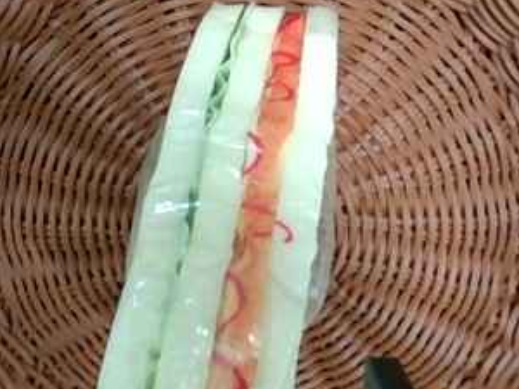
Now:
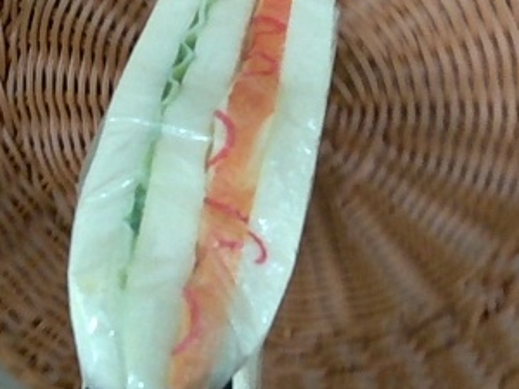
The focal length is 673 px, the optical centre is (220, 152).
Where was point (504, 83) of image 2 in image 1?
[450, 251]
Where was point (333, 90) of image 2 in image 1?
hidden
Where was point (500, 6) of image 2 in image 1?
[461, 184]
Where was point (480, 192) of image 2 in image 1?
[409, 345]
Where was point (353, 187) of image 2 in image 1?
hidden
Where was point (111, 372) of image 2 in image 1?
moved
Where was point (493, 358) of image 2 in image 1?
out of view
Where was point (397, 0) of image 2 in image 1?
[375, 158]
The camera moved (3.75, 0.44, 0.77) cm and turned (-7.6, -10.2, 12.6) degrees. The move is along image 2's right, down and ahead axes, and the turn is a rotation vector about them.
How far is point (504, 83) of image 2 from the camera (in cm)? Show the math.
Match in image 1: (450, 251)
Lens distortion: small
Corrected for the turn = (450, 251) rotated by (7.6, 10.2, -12.6) degrees = (599, 96)
Parallax in x = 599 - 504 = 95 px
Pixels from centre = 599 - 220 = 379 px
Depth = (focal length * move right - pixels from centre * move ahead) / parallax = (673 * 3.75 - 379 * 0.77) / 95 = (2523.75 - 291.83) / 95 = 2231.92 / 95 = 23.5 cm
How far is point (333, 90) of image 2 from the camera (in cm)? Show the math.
Match in image 1: hidden, so can't triangulate
Depth by eye: about 24.5 cm
